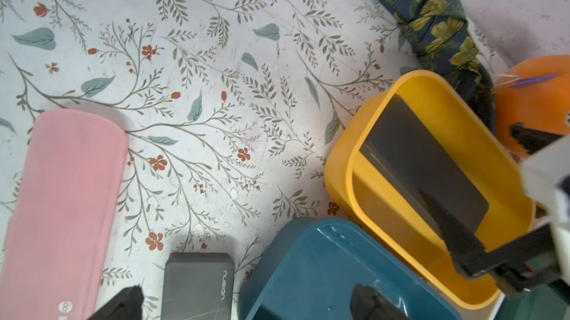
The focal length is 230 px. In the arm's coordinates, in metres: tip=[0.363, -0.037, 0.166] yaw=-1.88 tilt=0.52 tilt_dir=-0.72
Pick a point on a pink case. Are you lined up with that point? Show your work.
Pink case: at (58, 232)
Where the gripper would land: (221, 217)
Gap right in the image ≈ -0.143 m
Gap up in the image ≈ -0.003 m
Image right, in the arm's axes = (cos(yaw), sin(yaw)) = (cos(-1.88), sin(-1.88)) = (-0.304, -0.953)
Image up, in the arm's axes = (-sin(yaw), cos(yaw)) = (0.953, -0.304)
Move = gap right × image right + gap up × image up = -0.143 × (-0.304, -0.953) + (-0.003) × (0.953, -0.304) = (0.041, 0.137) m
Goal = tip + move = (0.363, -0.037) + (0.041, 0.137) = (0.404, 0.100) m
Length of the move = √(0.041² + 0.137²) = 0.143 m
Lined up (within 0.02 m)? 0.143 ≥ 0.02, so no
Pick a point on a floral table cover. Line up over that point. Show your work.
Floral table cover: at (234, 60)
Where the gripper would land: (221, 217)
Gap right in the image ≈ 0.014 m
Gap up in the image ≈ 0.162 m
Image right, in the arm's axes = (cos(yaw), sin(yaw)) = (cos(-1.88), sin(-1.88)) = (-0.304, -0.953)
Image up, in the arm's axes = (-sin(yaw), cos(yaw)) = (0.953, -0.304)
Move = gap right × image right + gap up × image up = 0.014 × (-0.304, -0.953) + 0.162 × (0.953, -0.304) = (0.150, -0.063) m
Goal = tip + move = (0.363, -0.037) + (0.150, -0.063) = (0.513, -0.100) m
Length of the move = √(0.150² + (-0.063)²) = 0.163 m
Already lined up (within 0.02 m)? 0.163 ≥ 0.02, so no
